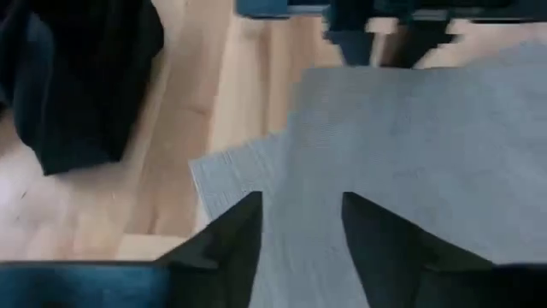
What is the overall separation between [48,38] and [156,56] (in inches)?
3.56

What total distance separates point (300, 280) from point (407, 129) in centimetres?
13.5

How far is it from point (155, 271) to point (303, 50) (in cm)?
25.0

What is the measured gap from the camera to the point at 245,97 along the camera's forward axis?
0.223 metres

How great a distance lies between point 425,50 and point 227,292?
0.172 m

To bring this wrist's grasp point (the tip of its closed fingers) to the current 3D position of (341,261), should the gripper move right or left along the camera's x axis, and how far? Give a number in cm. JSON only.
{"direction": "right", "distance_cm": 2.8}

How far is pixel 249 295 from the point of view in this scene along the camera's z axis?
82 mm

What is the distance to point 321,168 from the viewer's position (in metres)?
0.191

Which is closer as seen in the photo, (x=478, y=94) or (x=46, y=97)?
(x=46, y=97)

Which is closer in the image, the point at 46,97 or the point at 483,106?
the point at 46,97

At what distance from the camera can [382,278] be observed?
7.3 cm

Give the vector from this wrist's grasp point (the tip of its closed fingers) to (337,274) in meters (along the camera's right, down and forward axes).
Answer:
(0.025, 0.047, 0.046)

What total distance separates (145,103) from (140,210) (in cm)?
8.9

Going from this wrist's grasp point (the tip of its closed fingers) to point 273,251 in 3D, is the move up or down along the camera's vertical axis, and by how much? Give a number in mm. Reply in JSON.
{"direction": "down", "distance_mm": 36}

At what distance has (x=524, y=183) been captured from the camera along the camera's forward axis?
190mm

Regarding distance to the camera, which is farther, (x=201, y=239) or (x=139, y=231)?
(x=139, y=231)

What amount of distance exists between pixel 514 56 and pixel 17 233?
412mm

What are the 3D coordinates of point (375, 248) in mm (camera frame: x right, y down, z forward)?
(28, 26, 77)

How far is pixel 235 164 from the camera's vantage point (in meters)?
0.192

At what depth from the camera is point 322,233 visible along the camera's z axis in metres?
0.168

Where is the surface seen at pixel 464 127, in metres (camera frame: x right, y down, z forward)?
(0.146, -0.023, 0.212)

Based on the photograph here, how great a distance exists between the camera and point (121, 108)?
18.9 cm

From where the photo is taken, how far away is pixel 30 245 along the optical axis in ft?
0.527

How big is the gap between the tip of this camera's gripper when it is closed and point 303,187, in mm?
74

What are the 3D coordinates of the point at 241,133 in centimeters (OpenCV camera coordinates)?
(-2.5, -1.8, 20.5)

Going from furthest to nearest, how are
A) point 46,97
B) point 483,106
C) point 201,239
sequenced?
1. point 483,106
2. point 46,97
3. point 201,239

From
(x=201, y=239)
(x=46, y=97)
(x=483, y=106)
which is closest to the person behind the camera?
(x=201, y=239)
